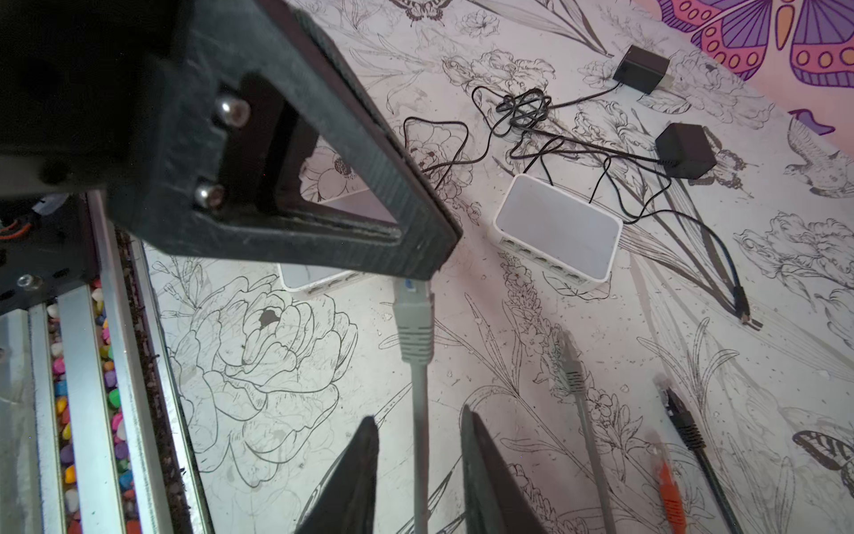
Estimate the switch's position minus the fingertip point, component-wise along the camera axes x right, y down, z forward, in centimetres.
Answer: (12.1, -7.3, 16.6)
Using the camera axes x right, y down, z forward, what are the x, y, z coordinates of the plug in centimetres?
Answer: (-0.2, 1.7, 9.8)
